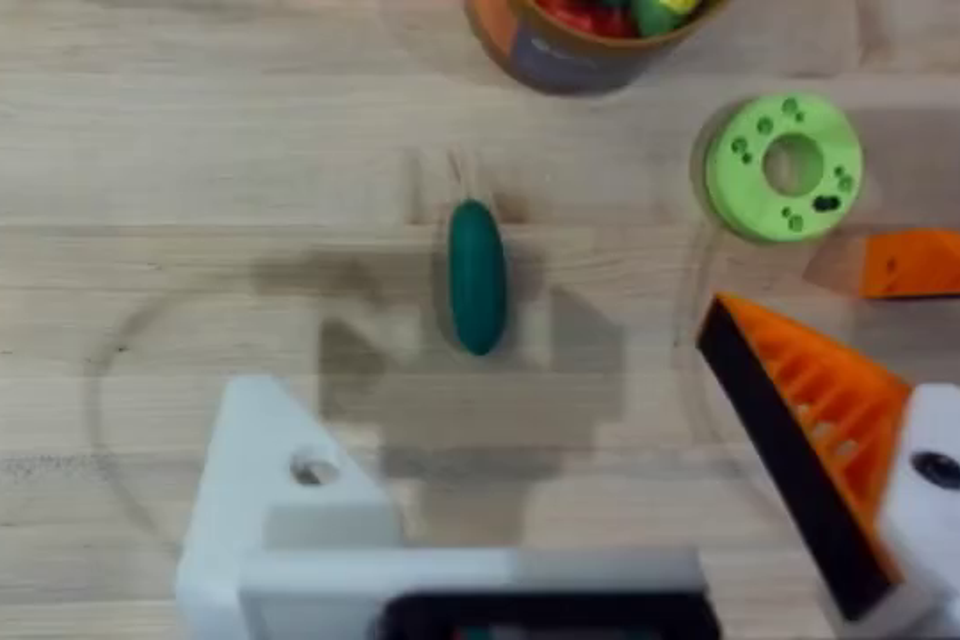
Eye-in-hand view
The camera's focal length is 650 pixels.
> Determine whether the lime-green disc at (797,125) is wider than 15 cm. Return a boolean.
False
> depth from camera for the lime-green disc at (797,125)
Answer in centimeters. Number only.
40.7
